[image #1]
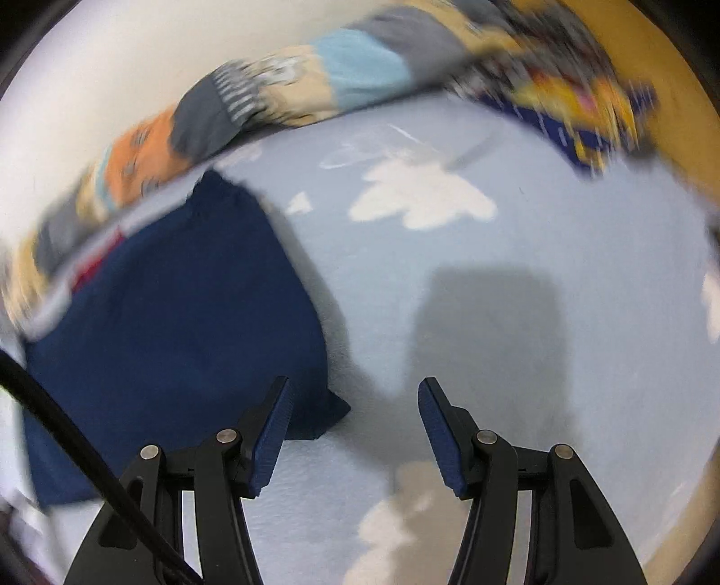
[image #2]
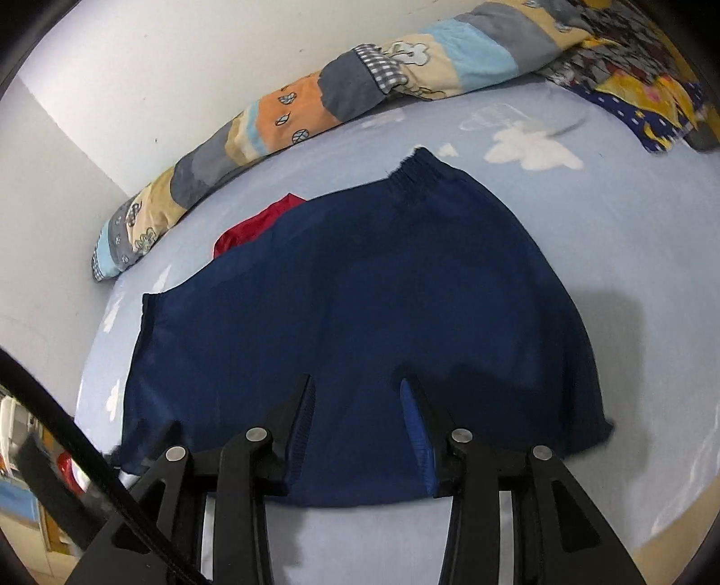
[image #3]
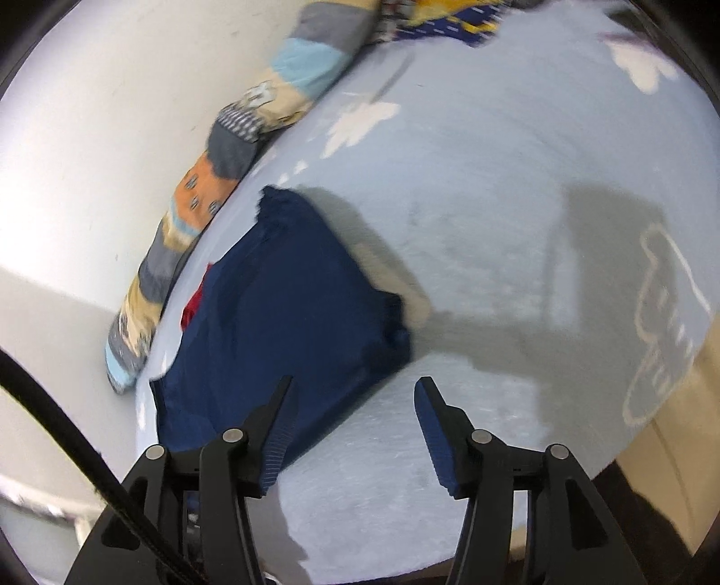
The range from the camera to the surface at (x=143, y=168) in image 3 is 81.0 cm.
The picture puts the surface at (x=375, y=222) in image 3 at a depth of 27.6 cm.
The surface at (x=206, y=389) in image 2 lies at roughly 27.0 cm from the camera.
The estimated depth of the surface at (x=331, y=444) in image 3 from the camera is 23.5 cm.
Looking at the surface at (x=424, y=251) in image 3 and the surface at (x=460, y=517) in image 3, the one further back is the surface at (x=424, y=251) in image 3.
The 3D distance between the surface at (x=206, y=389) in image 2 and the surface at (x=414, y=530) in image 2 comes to 25.3 cm.
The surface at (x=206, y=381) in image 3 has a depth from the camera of 35.7 cm.
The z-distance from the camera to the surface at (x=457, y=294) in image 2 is 20.6 cm.
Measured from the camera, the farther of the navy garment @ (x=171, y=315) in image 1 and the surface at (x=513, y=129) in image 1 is the surface at (x=513, y=129) in image 1.
